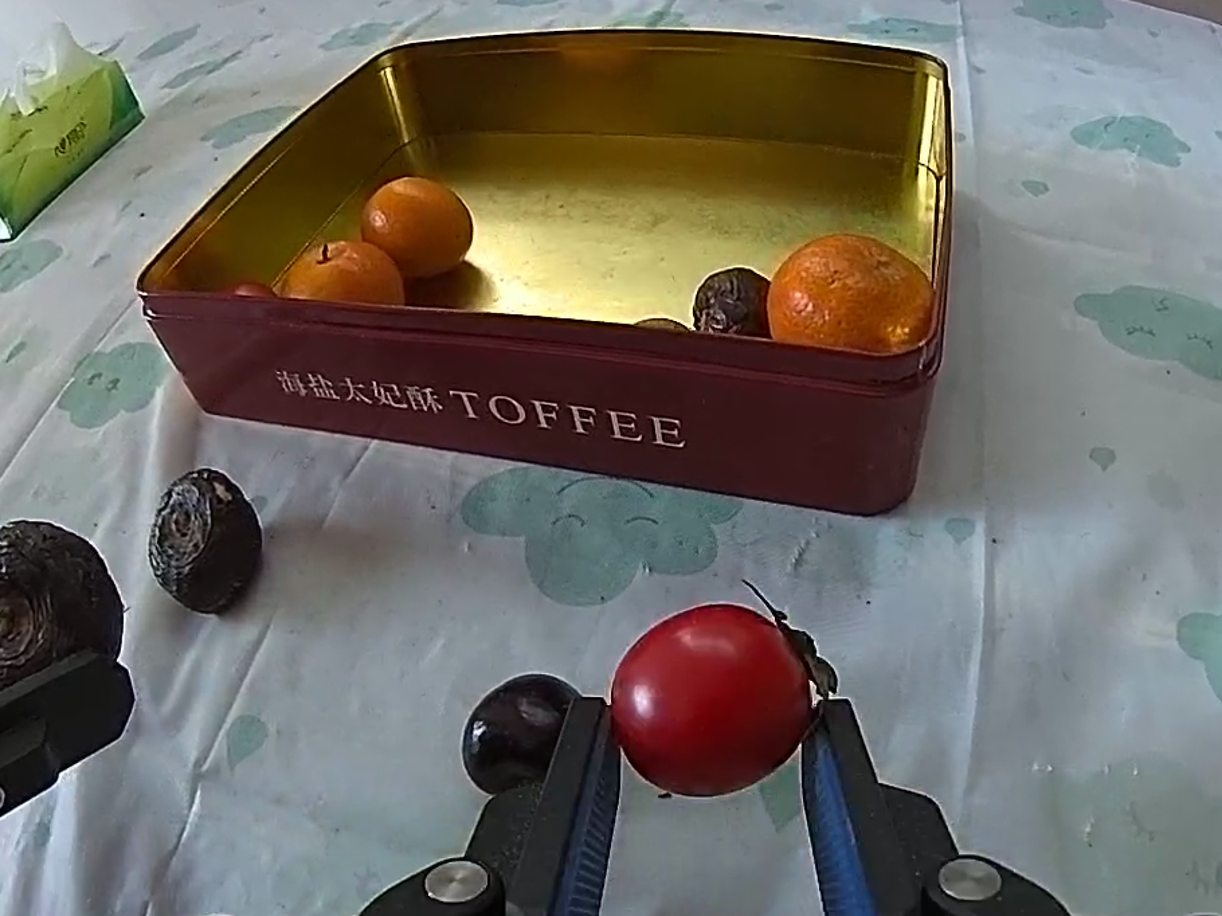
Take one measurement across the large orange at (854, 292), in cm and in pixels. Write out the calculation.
Actual size ≈ 3.9 cm
Edges: (771, 282), (932, 302)
Apparent size = √((932 - 771)² + (302 - 282)²) = 162 px
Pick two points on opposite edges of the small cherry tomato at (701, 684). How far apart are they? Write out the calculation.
Actual size ≈ 2.6 cm
Edges: (668, 618), (751, 784)
Apparent size = √((751 - 668)² + (784 - 618)²) = 186 px
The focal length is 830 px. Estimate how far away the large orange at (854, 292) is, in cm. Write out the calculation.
Distance from the camera = focal length × actual size / apparent size = 830 × 3.9 / 162 = 20.0 cm
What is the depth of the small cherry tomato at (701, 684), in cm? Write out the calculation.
Distance from the camera = focal length × actual size / apparent size = 830 × 2.6 / 186 = 11.6 cm
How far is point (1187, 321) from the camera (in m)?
0.242
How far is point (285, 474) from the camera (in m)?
0.221
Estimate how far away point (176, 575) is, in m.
0.183
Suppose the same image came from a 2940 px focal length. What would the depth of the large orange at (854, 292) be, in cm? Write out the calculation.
Distance from the camera = focal length × actual size / apparent size = 2940 × 3.9 / 162 = 70.8 cm
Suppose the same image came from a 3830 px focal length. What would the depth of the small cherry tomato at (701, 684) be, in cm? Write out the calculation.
Distance from the camera = focal length × actual size / apparent size = 3830 × 2.6 / 186 = 53.5 cm
